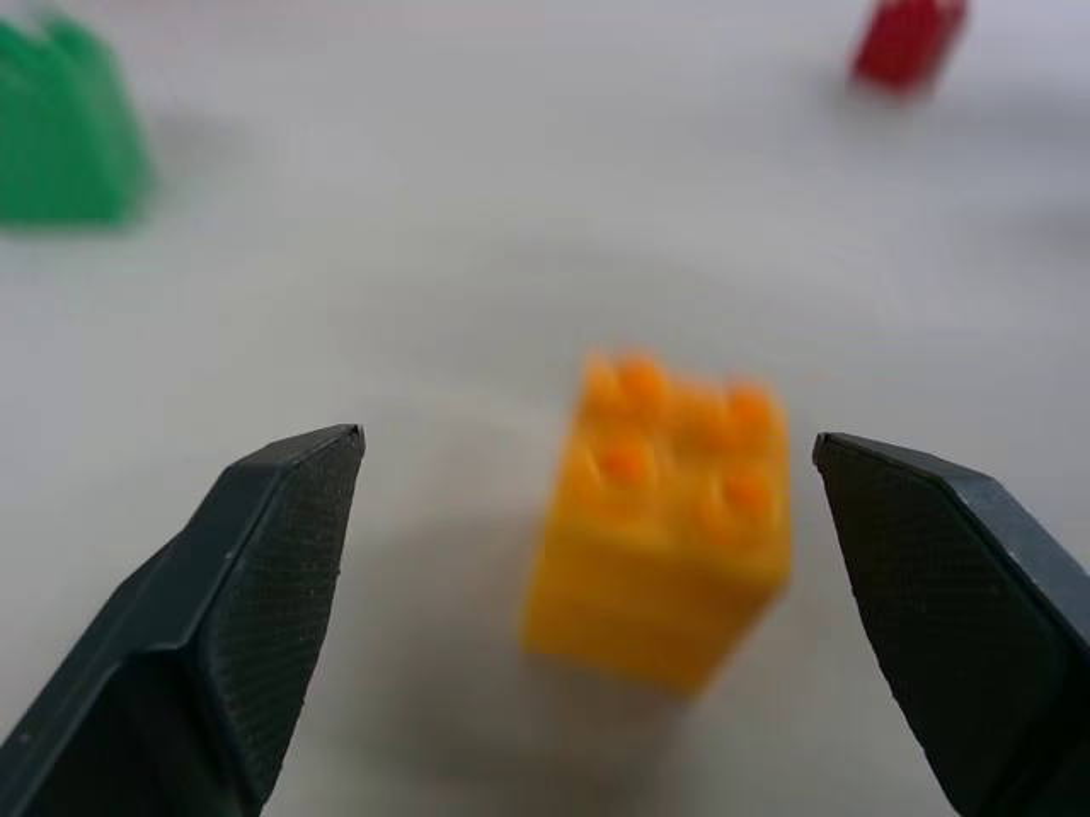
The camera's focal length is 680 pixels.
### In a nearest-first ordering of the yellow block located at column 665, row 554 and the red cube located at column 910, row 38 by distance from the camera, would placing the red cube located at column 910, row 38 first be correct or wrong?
wrong

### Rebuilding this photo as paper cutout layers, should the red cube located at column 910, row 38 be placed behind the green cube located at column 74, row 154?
yes

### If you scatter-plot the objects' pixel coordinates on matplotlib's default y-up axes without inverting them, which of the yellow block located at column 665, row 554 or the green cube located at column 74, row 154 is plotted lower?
the green cube

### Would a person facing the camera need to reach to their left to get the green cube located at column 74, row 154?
no

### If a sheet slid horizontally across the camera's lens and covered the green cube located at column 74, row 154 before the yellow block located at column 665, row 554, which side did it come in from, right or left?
left

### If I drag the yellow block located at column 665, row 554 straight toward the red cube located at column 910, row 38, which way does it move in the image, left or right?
right

